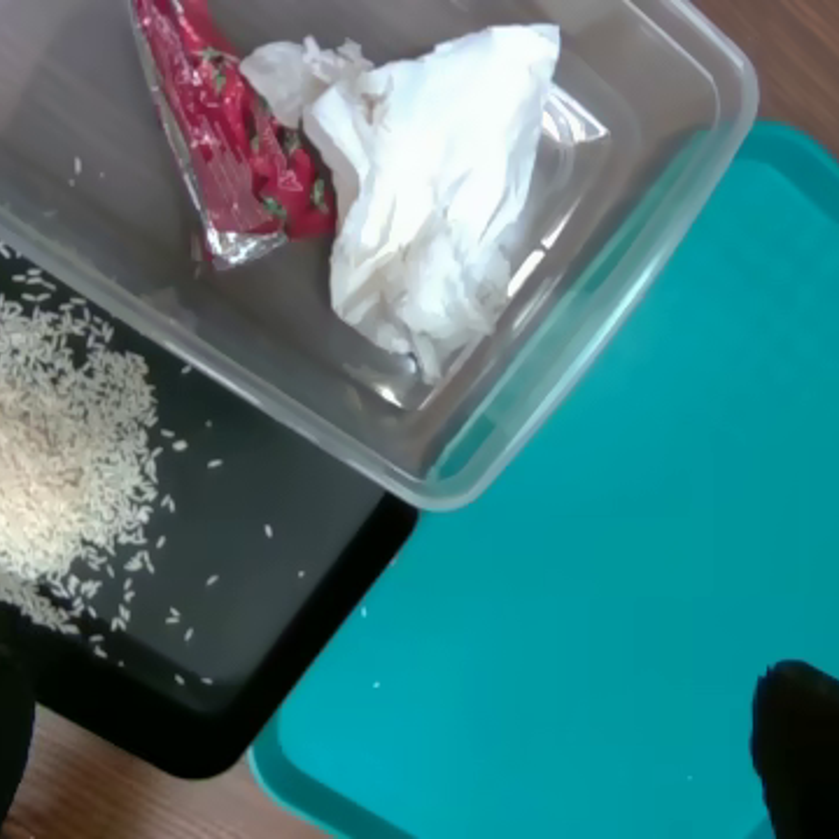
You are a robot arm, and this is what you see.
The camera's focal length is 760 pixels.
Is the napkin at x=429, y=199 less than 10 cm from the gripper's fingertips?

No.

